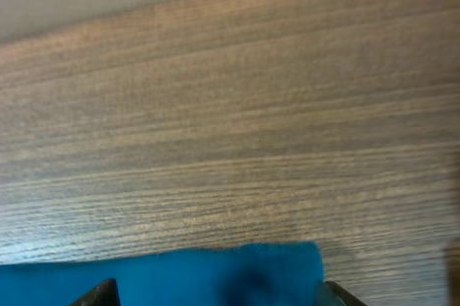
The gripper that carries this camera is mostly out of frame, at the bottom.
1. Determine the vertical component, in the gripper camera image, of the fabric at column 214, row 302's offset from the gripper's pointing line.
[a] down 4.3 cm [b] up 4.3 cm
a
2. How far ahead of your fingertips is the fabric at column 214, row 302, counting only the way the gripper faces?
[a] 3.9 cm [b] 2.4 cm [c] 6.4 cm
a
3. Where is the fabric at column 214, row 302 left-right relative to the gripper fingers, and how far in cm?
left 0.4 cm
